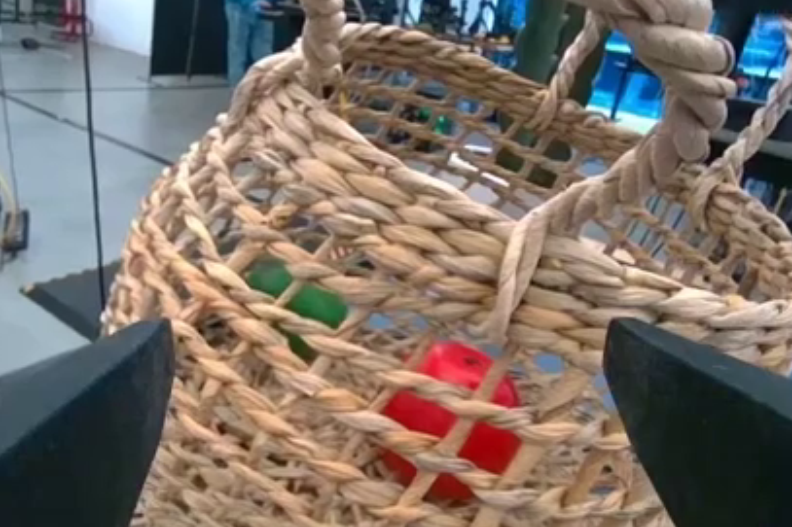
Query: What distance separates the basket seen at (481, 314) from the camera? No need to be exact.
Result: around 19 cm
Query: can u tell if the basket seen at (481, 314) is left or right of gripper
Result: right
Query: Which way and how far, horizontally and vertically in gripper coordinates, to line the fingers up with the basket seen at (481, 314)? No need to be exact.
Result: right 4 cm, then down 3 cm
